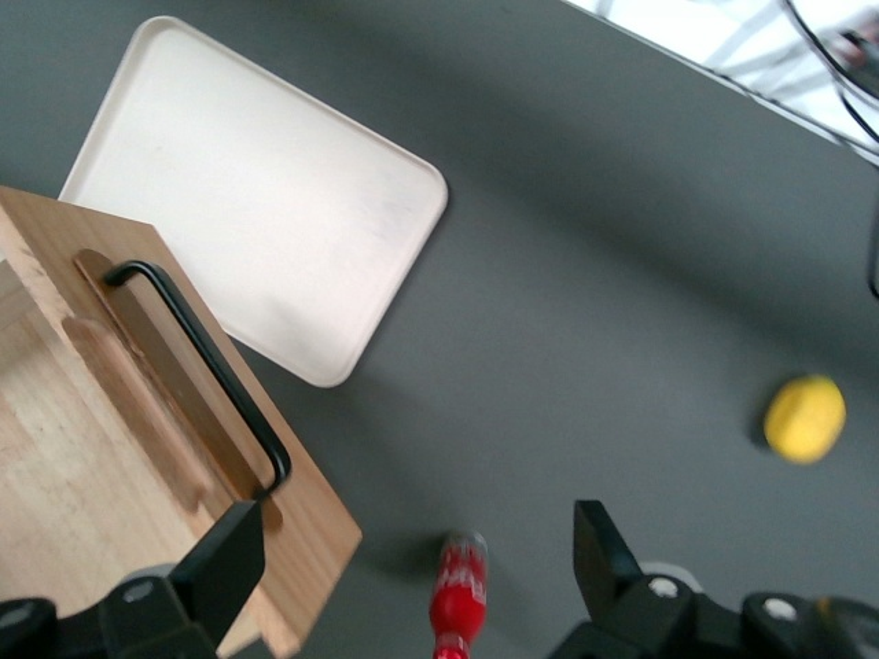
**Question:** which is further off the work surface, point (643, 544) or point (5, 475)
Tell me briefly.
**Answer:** Point (5, 475) is higher.

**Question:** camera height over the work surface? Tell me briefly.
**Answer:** The camera is at 57.2 centimeters.

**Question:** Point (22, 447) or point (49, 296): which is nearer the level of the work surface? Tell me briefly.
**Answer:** Point (22, 447) is lower.

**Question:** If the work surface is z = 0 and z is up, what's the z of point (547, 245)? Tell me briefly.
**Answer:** Its height is 0.0 centimeters.

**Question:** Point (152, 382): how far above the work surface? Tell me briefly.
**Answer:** It's 30.7 centimeters up.

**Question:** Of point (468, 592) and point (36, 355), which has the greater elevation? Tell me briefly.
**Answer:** Point (36, 355) is higher.

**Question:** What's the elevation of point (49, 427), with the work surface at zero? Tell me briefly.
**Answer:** Its height is 22.7 centimeters.

